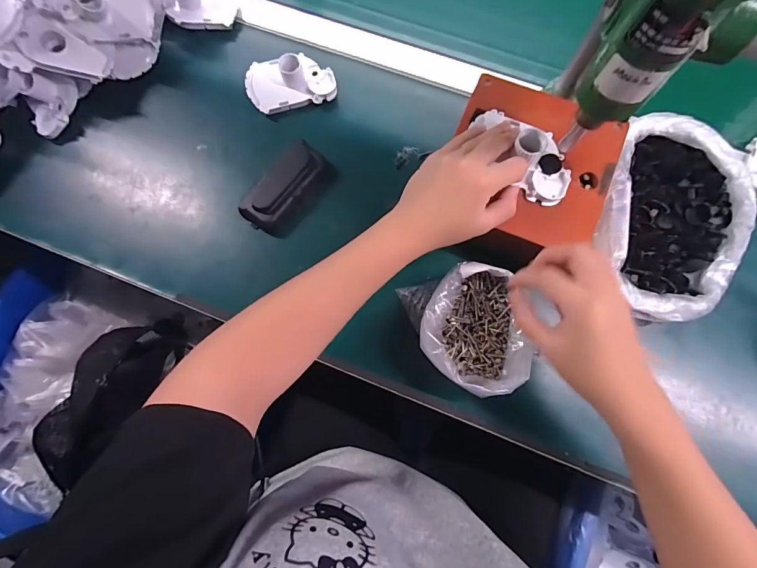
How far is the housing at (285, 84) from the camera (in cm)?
44.7
